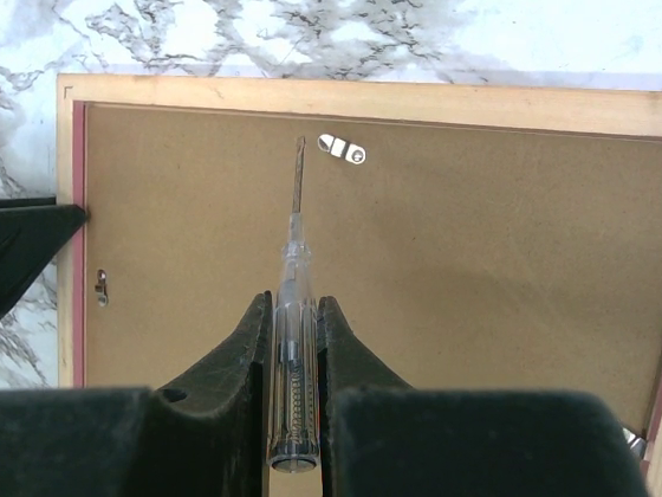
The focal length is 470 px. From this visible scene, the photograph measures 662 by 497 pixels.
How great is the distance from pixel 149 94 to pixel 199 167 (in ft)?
0.151

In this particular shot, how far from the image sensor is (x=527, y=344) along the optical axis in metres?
0.192

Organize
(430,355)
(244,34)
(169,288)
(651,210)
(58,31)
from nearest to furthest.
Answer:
1. (651,210)
2. (430,355)
3. (244,34)
4. (169,288)
5. (58,31)

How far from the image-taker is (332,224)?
0.220 m

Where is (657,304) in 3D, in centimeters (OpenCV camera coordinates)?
(12.0, 2.1, 17.2)

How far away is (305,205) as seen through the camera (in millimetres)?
224

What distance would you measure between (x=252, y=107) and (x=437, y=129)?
0.284ft

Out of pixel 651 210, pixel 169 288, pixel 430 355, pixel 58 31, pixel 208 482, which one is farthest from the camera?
pixel 58 31

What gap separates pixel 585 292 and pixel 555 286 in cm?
1.1

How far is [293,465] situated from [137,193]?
0.695 feet

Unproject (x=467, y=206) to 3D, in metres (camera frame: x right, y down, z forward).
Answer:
(0.057, -0.018, 0.194)

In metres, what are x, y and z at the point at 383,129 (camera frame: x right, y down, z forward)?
(0.023, -0.052, 0.204)

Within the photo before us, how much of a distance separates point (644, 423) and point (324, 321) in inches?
5.69

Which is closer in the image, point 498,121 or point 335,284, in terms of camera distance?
point 498,121

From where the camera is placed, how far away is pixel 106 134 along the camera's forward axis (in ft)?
0.883

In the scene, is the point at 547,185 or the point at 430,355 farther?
the point at 430,355

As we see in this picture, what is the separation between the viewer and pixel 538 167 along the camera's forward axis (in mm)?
181

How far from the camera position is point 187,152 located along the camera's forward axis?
0.814ft

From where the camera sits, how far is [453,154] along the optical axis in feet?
0.635

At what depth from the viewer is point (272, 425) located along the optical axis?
0.097 metres

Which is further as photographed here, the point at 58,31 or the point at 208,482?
the point at 58,31

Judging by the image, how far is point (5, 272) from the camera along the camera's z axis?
0.826 ft

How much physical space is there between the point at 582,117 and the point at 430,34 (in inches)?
2.91
